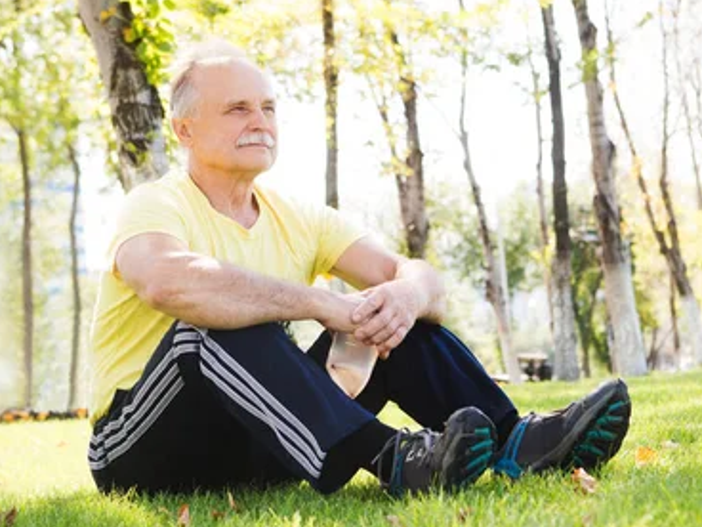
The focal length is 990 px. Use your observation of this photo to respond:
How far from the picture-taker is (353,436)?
3.05 meters

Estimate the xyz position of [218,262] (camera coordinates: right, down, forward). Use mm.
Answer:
(-441, -3, 3313)

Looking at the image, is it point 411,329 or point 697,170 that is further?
point 697,170

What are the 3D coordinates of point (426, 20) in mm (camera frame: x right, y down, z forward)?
(1141, -3674, 14874)

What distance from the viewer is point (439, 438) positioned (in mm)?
3066

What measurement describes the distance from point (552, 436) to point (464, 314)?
53.5m

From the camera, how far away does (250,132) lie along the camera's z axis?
3917 millimetres

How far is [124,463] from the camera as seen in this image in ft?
12.1

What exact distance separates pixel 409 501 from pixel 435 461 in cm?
15

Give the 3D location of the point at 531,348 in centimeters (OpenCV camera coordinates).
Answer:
(1220, 575, 6613)

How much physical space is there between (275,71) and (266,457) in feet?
44.1

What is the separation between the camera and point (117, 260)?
3.58 metres

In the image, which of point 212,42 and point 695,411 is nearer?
point 212,42

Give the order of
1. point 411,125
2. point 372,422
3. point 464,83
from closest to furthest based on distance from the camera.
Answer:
1. point 372,422
2. point 411,125
3. point 464,83

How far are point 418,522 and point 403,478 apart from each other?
1.34 feet

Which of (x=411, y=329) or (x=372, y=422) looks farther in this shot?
(x=411, y=329)

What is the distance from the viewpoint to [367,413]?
3087 mm

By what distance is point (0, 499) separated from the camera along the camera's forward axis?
14.0ft

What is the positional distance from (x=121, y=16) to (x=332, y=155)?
8.34 m

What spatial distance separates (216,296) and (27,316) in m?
19.8

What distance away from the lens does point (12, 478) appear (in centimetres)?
583

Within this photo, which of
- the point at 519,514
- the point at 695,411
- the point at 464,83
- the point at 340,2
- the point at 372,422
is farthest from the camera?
the point at 464,83

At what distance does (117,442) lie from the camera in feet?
11.9
